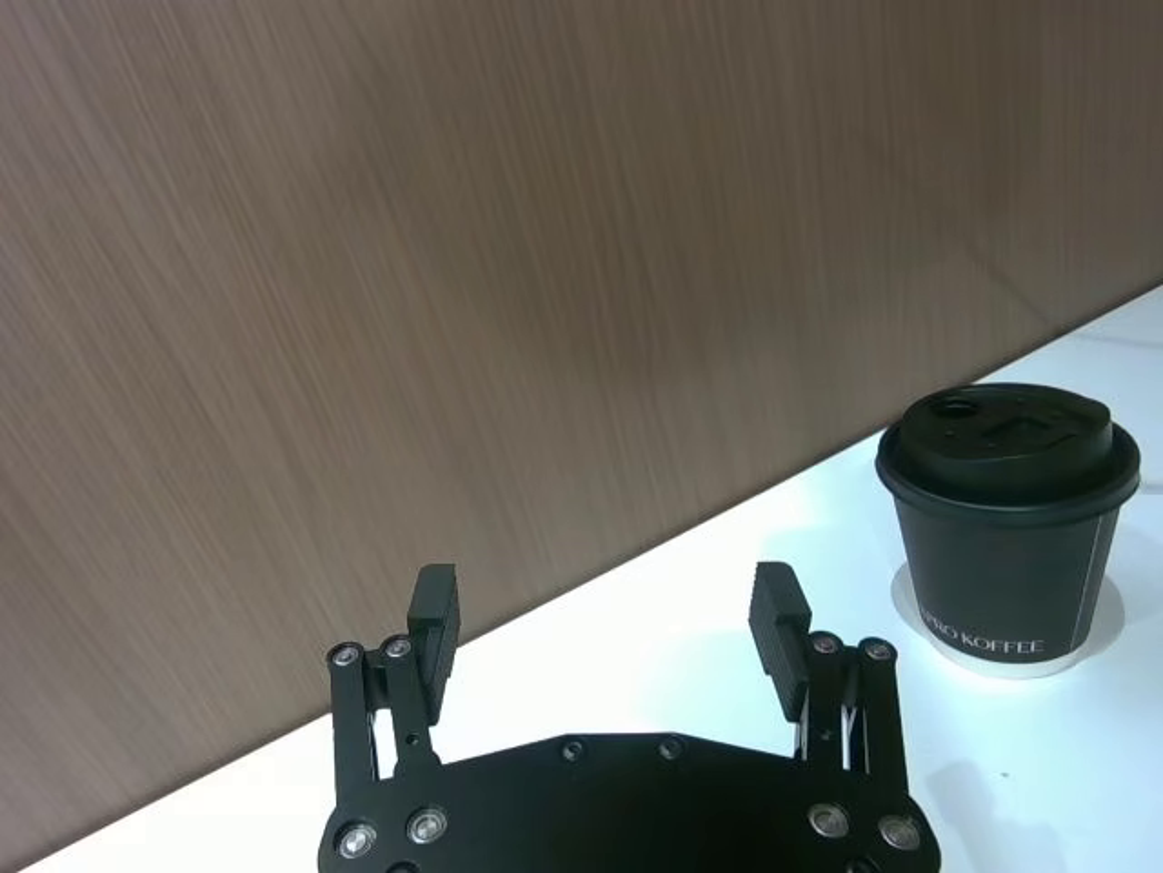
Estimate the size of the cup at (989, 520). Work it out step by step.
Physical span ≈ 11.3 cm
Endpoints: (947, 644), (1035, 386)
Apparent span = √((1035 − 947)² + (644 − 386)²) = 273 px
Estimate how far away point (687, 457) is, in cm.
44.8
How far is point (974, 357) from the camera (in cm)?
53.5
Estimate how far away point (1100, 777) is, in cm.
25.3
